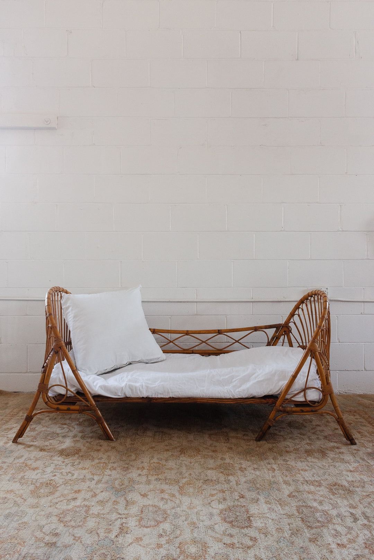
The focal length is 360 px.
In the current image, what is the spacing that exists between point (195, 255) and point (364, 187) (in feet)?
4.40

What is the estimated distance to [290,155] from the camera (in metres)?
2.65

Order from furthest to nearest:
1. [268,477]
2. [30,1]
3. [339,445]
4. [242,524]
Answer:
[30,1]
[339,445]
[268,477]
[242,524]

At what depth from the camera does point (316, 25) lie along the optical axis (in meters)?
2.61

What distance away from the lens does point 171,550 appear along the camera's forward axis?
1176 mm

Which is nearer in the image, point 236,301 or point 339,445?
point 339,445

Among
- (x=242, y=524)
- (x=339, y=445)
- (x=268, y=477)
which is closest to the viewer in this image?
(x=242, y=524)

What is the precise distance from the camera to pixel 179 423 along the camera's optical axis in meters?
2.12

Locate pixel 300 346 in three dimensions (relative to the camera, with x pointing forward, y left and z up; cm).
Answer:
(245, -77, -45)

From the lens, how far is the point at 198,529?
1.26 meters

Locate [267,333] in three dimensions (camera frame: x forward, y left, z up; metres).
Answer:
(2.68, -0.60, -0.39)

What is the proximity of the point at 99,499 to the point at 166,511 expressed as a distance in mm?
275

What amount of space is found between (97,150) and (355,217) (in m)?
1.95

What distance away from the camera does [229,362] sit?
218cm

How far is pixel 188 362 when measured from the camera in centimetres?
221

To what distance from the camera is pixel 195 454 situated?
1770 mm

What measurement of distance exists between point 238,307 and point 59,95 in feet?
6.65

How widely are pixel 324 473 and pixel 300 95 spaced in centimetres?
244

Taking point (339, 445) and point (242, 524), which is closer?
point (242, 524)

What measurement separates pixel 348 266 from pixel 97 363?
1899mm

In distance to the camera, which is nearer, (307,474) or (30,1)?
(307,474)

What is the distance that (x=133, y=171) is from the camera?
8.70ft

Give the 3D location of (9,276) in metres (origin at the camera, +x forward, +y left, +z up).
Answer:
(2.69, 1.32, 0.02)
